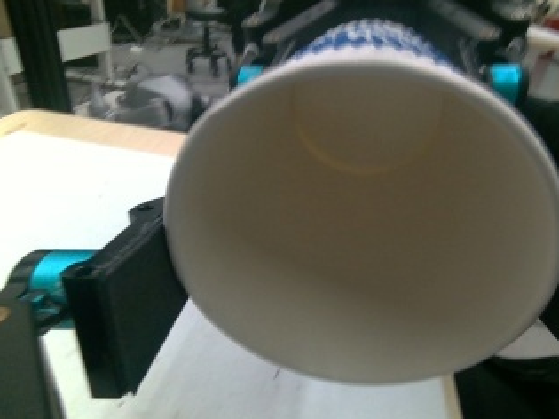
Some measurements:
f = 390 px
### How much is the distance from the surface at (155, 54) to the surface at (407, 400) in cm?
344.8 centimeters.

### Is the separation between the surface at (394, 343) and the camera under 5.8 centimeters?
No.

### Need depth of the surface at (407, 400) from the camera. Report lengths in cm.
24.3 centimeters.

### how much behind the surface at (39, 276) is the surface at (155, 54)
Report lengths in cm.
313.1 centimeters.

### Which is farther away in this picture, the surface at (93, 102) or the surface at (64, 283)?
The surface at (93, 102).

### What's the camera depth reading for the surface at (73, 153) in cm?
48.7 centimeters.

